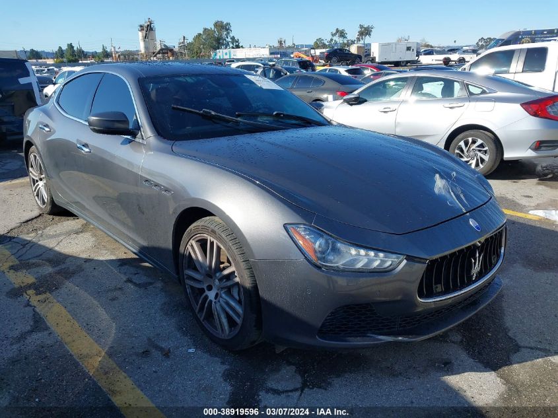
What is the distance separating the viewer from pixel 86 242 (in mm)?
4543

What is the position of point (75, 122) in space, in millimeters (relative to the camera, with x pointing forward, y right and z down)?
(4074, -1748, -743)

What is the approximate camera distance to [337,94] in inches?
468

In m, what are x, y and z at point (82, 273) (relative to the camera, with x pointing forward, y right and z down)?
(3.87, -1.60, 0.53)

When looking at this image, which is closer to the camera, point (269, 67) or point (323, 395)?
point (323, 395)

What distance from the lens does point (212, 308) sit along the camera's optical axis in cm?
278

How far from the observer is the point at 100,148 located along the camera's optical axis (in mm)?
3578

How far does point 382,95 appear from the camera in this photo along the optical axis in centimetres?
771

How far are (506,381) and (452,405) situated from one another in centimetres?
39

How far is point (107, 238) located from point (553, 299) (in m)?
3.84

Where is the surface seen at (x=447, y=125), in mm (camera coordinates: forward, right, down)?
(6766, 2403, -1197)

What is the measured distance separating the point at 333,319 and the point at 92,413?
1.28 meters

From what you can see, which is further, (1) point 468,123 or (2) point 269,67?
(2) point 269,67

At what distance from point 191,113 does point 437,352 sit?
2.24 meters

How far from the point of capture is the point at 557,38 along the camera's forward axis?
14781mm

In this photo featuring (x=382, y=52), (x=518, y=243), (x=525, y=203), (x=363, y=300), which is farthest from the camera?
(x=382, y=52)

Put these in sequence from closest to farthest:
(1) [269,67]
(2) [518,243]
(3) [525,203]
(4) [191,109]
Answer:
1. (4) [191,109]
2. (2) [518,243]
3. (3) [525,203]
4. (1) [269,67]

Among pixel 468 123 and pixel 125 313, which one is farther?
pixel 468 123

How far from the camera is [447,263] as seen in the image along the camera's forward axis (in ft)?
7.71

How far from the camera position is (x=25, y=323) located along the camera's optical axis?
10.3 feet

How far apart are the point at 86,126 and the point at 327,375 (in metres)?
2.76

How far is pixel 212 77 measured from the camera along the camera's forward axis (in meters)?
3.81

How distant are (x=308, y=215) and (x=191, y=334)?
48.7 inches
